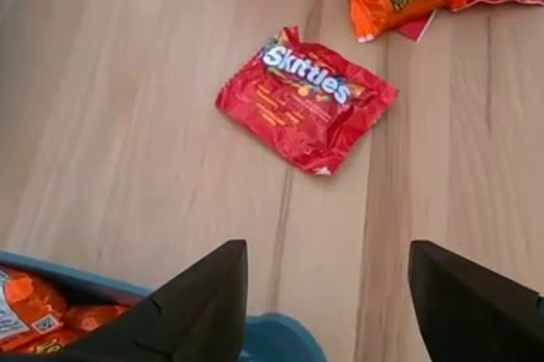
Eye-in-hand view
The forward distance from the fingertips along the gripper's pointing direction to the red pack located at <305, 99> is 16.9 centimeters.
